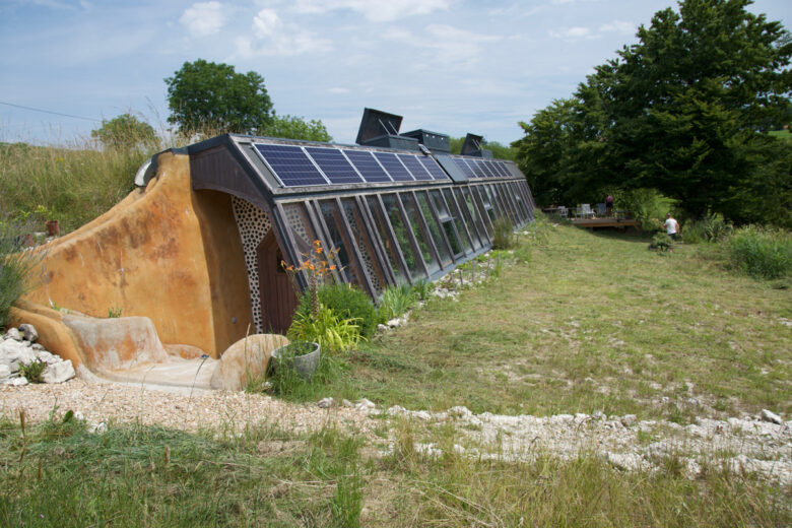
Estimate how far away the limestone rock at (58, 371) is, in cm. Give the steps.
Edge pixels: (41, 378), (74, 368)
True span ≈ 36.8 cm
Apparent span = √((74 - 41)² + (378 - 368)²) = 34 px
Focal length ≈ 470 px
Depth = focal length × true span / apparent span = 470 × 36.8 / 34 = 508.7 cm
